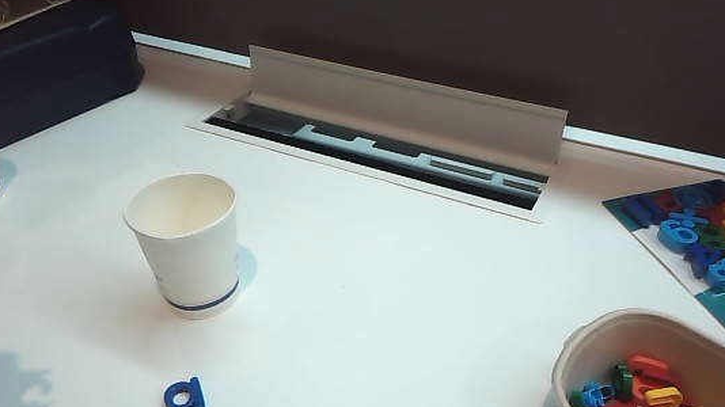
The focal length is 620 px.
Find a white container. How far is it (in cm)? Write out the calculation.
Pixel: (179, 216)
Edges: (178, 175), (183, 315)
Span in pixels = √((183 − 178)² + (315 − 175)²) = 140 px
Real span ≈ 10.0 cm
Depth = focal length × real span ÷ span in pixels = 620 × 10.0 ÷ 140 = 44.3 cm
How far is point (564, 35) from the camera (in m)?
0.579
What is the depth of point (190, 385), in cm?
39.5
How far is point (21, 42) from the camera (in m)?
0.618
